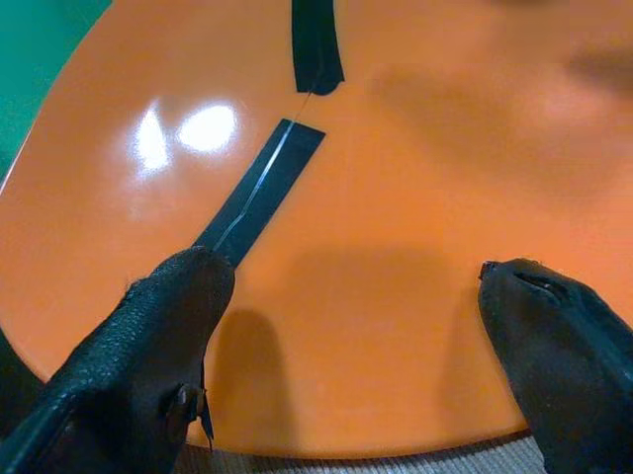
(1) Give me the difference in range between the spot at pixel <8, 287> and the spot at pixel <224, 262>, the first being farther. In cm, please. Number only.
Solution: 3.2
(2) Depth-wise, the spot at pixel <241, 451> or the spot at pixel <411, 198>: which comes first?
Solution: spot at pixel <241, 451>
(3) Estimate how far from the lens the spot at pixel <505, 312> is. In cm, please. Number only.
Solution: 8.9
